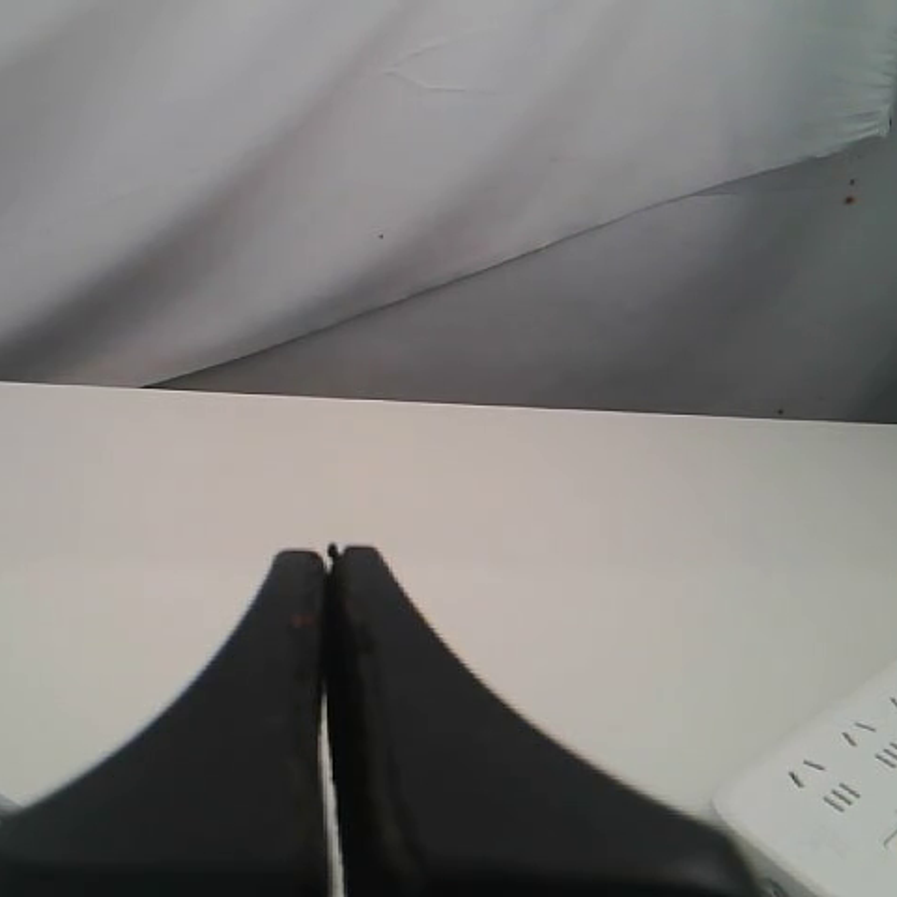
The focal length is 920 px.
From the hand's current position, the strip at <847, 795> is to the right.
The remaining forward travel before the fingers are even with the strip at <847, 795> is 18 cm.
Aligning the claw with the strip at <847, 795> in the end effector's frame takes 20 cm right and 19 cm down.
